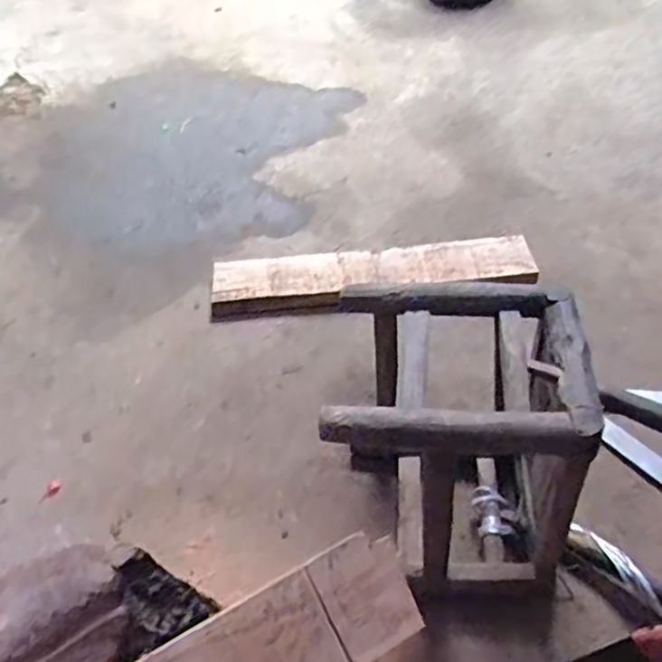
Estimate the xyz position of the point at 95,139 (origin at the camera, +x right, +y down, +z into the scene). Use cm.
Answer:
(-68.0, -55.2, 194.6)

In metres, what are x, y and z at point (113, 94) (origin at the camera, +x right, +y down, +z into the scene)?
(-0.699, -0.761, 2.167)

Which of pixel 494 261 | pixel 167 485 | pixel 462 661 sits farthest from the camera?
pixel 494 261

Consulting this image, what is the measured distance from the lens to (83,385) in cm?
132.1

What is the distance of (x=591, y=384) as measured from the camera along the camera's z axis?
0.77 metres

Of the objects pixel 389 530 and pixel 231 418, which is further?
pixel 231 418

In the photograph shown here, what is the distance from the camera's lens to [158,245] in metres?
1.65

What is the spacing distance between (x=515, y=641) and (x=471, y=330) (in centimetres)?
56.6

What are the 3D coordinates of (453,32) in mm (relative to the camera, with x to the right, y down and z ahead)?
(483, -1178, 2655)

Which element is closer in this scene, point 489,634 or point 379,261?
point 489,634

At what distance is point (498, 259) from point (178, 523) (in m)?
0.84

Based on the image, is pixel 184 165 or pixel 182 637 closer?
pixel 182 637

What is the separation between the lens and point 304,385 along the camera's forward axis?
1289 mm

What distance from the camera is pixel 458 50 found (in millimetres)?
2266

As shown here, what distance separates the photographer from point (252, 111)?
1969 mm

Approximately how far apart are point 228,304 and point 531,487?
706 millimetres

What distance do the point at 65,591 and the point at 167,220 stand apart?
1215 mm

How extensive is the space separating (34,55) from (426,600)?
6.799 ft

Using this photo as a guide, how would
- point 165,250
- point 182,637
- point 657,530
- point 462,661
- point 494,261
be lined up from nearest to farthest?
point 182,637 → point 462,661 → point 657,530 → point 494,261 → point 165,250

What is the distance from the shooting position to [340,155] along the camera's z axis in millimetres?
1839

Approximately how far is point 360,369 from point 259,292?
0.941 feet

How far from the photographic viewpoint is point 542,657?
0.92 meters

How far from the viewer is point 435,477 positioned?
35.68 inches
